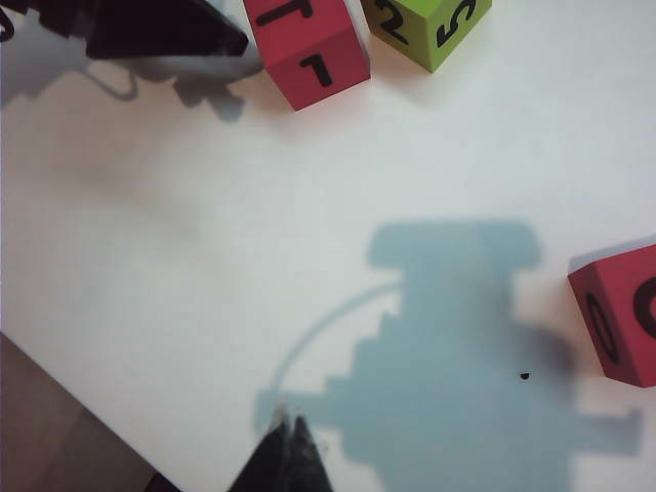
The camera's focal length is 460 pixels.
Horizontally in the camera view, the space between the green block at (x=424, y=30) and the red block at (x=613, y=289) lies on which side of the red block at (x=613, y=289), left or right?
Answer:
left
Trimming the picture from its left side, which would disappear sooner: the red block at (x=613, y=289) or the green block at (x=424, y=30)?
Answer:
the green block
